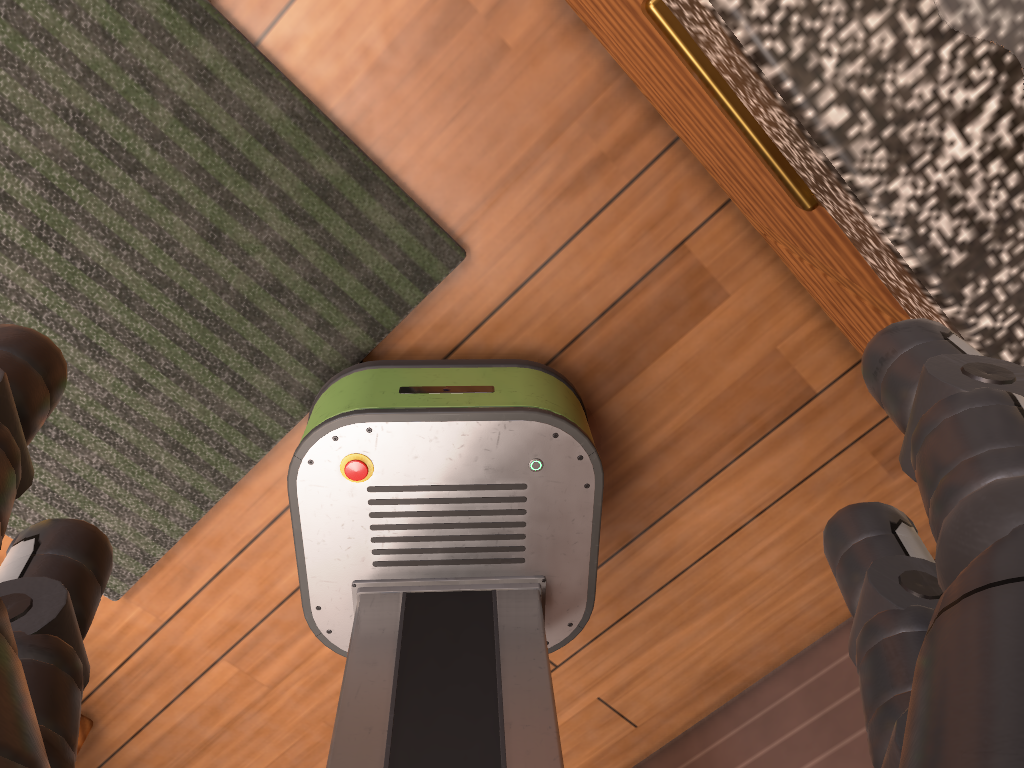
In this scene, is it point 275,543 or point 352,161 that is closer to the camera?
point 352,161

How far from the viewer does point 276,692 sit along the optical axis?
157.3cm

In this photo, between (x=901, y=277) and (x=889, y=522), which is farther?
(x=901, y=277)

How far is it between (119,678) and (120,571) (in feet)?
0.965

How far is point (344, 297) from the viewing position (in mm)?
1204

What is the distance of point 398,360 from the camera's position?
1207 mm

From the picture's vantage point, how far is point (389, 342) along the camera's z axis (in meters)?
1.265

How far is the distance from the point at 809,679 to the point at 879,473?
45.8 cm

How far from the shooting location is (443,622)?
1.089m

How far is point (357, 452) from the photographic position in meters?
1.065

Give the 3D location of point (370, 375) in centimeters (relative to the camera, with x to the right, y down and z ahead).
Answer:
(-21.7, -1.3, 116.4)

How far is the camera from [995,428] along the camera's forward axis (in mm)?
91

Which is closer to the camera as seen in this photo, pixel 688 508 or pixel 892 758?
pixel 892 758

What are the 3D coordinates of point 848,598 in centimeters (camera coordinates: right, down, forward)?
(5.8, 3.7, 13.1)

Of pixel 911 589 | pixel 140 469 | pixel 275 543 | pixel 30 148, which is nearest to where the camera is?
pixel 911 589

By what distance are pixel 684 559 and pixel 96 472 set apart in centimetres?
108.7

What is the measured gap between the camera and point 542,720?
36.85 inches

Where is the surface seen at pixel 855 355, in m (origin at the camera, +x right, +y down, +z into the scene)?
(0.599, -0.050, 1.324)

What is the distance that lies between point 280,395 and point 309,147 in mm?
408

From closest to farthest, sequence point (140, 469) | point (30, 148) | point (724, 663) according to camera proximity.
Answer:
point (30, 148), point (140, 469), point (724, 663)

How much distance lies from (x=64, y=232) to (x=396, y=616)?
756 mm

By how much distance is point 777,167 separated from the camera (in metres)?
0.561

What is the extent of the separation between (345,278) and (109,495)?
0.588 meters
